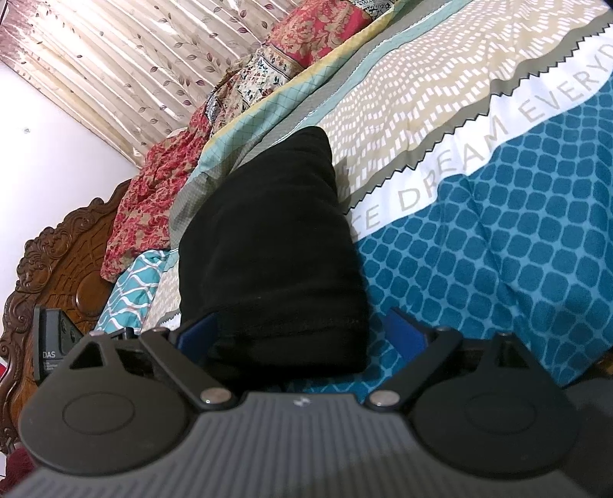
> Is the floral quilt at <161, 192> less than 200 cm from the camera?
Yes
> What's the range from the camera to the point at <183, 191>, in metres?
Roughly 0.937 m
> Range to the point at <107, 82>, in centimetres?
Roughly 116.0 cm
